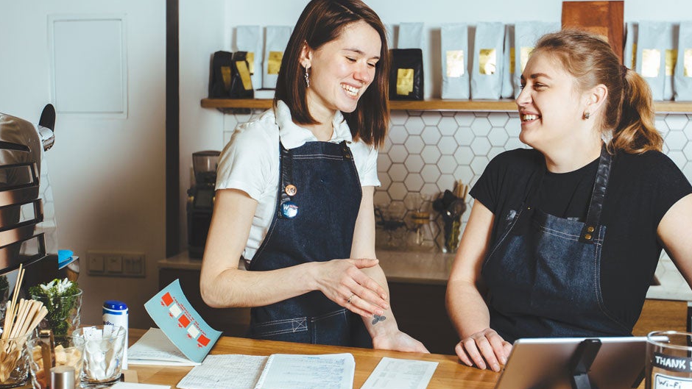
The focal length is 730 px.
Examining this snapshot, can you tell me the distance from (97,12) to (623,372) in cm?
289

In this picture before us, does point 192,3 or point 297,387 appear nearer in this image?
point 297,387

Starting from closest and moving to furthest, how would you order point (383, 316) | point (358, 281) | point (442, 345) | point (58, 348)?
point (58, 348), point (358, 281), point (383, 316), point (442, 345)

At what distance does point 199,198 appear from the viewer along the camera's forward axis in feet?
10.6

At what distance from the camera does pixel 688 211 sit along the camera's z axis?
1840 millimetres

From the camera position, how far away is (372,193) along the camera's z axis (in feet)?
7.29

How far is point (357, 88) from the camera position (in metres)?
2.02

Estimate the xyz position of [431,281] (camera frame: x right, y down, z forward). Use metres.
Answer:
(0.33, 0.34, 2.82)

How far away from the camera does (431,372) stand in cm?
156

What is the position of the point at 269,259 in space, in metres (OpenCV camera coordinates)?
(-0.21, 0.18, 1.98)

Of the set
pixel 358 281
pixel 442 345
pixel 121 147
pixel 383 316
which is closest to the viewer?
pixel 358 281

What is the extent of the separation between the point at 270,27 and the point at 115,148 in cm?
94

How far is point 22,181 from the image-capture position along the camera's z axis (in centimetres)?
141

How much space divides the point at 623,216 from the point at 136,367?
1248mm

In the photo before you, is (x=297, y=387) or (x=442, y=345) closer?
(x=297, y=387)

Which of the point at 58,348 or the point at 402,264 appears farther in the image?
the point at 402,264

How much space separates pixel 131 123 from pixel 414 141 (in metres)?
1.34

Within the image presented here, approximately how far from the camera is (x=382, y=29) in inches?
80.4

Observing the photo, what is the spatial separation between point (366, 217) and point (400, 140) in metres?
1.30

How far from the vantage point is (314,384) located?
4.74ft

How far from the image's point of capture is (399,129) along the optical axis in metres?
3.43

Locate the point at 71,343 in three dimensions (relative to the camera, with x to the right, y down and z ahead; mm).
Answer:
(-518, 281, 1371)

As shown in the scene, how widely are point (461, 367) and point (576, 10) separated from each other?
2.07 metres
